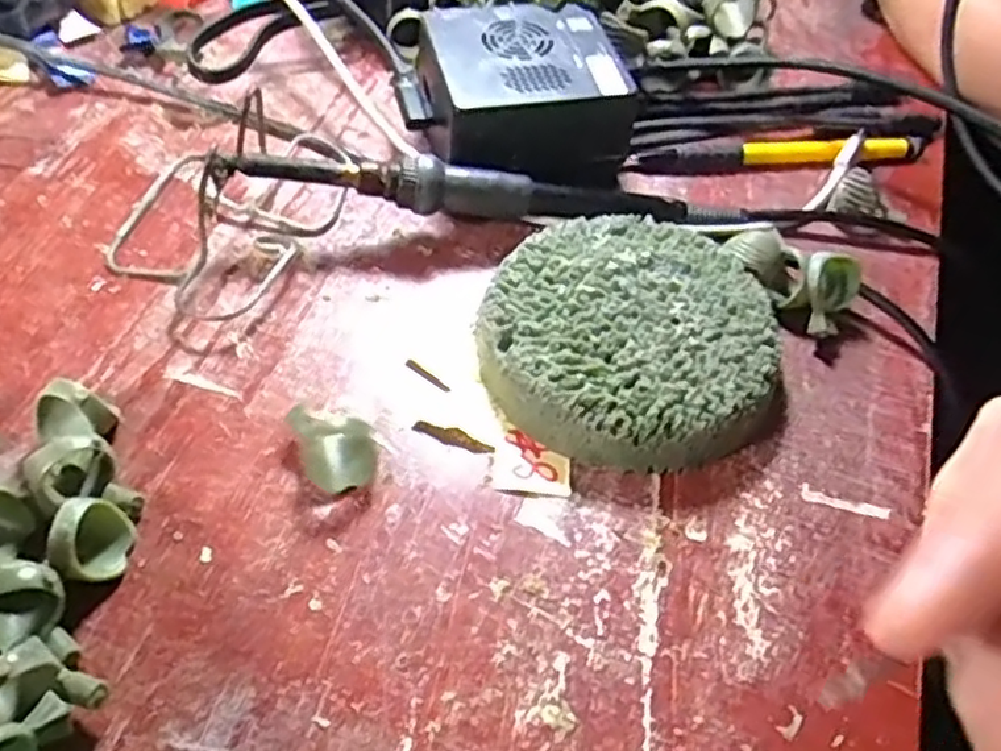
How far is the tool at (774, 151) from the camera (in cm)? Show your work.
Edges: (627, 160), (923, 149)
True size parallel to the image plane ≈ 13.6 cm
Apparent size = √((923 - 627)² + (160 - 149)²) = 296 px
Focal length ≈ 830 px
Distance = focal length × true size / apparent size = 830 × 13.6 / 296 = 38.1 cm
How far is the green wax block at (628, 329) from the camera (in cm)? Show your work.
Edges: (474, 342), (781, 342)
True size parallel to the image plane ≈ 11.0 cm
Apparent size = 781 - 474 = 307 px
Distance = focal length × true size / apparent size = 830 × 11.0 / 307 = 29.7 cm
